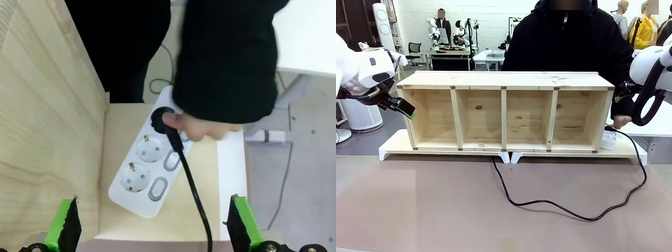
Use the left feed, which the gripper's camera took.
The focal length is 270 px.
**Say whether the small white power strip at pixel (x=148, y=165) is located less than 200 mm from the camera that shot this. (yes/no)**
No

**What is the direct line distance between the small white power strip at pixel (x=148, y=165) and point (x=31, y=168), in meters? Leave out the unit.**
0.190

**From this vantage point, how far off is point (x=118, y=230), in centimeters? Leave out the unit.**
34.8

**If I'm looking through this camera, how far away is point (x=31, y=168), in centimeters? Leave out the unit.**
16.1

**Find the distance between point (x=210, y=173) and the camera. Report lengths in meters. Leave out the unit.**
0.374

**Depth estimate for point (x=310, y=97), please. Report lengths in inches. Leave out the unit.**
56.0

